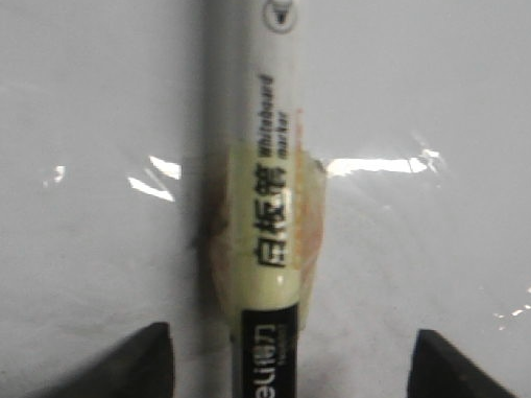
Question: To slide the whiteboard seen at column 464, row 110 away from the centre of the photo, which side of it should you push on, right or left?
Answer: Left

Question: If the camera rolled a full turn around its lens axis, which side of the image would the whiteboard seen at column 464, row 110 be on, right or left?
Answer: Right

